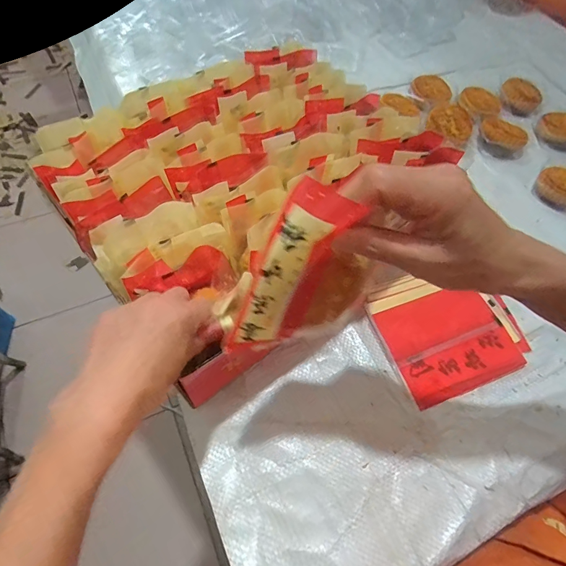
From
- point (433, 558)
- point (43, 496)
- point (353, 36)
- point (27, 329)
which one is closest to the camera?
point (43, 496)

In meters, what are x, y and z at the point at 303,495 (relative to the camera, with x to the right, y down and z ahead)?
(0.019, 0.203, 0.355)

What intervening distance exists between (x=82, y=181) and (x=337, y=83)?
339 millimetres

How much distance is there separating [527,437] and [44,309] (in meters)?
1.25

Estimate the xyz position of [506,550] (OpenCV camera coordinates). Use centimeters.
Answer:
(22.1, 26.5, 36.9)

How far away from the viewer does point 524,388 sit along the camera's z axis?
1.385ft

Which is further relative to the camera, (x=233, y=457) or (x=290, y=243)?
(x=233, y=457)

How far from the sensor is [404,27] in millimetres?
800

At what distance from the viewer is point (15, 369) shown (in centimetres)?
103.7

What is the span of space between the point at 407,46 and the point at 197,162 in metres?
0.65

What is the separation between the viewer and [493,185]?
629mm

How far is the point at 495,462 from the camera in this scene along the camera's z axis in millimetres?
374

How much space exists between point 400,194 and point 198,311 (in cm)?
17.0

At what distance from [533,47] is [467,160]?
43.7 centimetres

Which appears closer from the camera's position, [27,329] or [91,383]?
[91,383]

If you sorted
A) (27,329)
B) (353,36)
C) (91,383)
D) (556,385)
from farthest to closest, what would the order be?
(27,329), (353,36), (556,385), (91,383)

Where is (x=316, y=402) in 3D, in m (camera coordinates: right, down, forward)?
(0.035, 0.126, 0.395)

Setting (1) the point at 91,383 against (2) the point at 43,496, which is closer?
(2) the point at 43,496

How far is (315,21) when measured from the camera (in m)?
0.75

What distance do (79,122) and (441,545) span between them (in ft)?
1.85

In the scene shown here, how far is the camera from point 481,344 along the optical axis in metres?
0.44

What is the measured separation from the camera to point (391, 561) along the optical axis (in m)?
0.33

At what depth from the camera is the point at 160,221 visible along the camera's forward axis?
1.166 ft
